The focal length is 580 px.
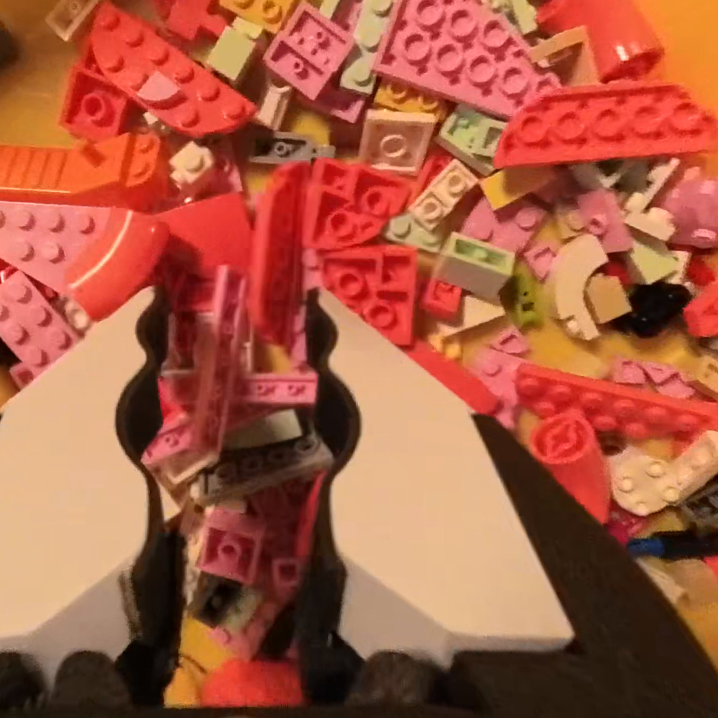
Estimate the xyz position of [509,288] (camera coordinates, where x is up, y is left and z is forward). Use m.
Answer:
(0.019, -0.036, 0.164)

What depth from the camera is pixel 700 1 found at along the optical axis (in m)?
0.136

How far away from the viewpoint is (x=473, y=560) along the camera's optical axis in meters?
0.076

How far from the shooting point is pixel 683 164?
0.514 feet

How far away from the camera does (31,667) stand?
56mm

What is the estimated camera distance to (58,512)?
71 millimetres

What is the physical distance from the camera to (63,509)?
71 mm

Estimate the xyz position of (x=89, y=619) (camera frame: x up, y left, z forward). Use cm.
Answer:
(-2.9, 3.1, 6.1)

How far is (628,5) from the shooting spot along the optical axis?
14.5 centimetres

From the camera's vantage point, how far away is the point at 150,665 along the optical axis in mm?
157

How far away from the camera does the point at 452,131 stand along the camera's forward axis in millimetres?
151
